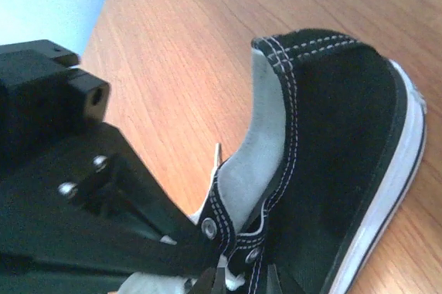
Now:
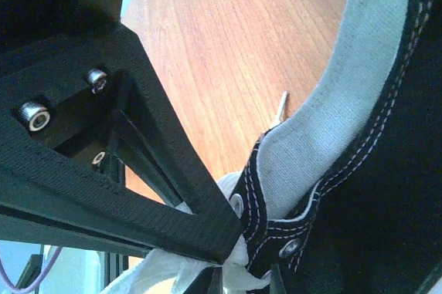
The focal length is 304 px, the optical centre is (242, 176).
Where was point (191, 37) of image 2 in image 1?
[145, 85]
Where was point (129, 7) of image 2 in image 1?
[83, 58]
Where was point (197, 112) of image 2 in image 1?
[158, 151]
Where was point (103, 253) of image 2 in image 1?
out of view
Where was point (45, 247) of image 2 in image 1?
out of view
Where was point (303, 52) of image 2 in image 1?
[240, 94]
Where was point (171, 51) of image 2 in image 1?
[128, 98]
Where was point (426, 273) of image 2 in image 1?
[336, 250]
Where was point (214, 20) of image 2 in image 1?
[164, 70]
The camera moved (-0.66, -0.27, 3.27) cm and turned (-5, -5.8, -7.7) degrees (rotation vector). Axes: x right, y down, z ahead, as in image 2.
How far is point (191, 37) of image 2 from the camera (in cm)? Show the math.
Match in image 1: (145, 85)
Lens distortion: small
With the camera's turn undone = (145, 85) rotated by (5, 5.8, 7.7) degrees = (190, 48)
Parallax in y = 48 - 37 = 11 px
Pixels from centre = 48 - 176 = -128 px
Depth = (focal length × move down - pixels from centre × move ahead) / parallax = (304 × (-0.27) - (-128) × 3.27) / 11 = (-82.08 - (-418.56)) / 11 = 336.48 / 11 = 30.6 cm
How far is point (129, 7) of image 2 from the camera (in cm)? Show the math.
Match in image 1: (83, 58)
Lens distortion: small
With the camera's turn undone = (83, 58) rotated by (5, 5.8, 7.7) degrees = (133, 14)
Parallax in y = 14 - 7 = 7 px, too small to triangulate
Estimated depth ≈ 52.7 cm
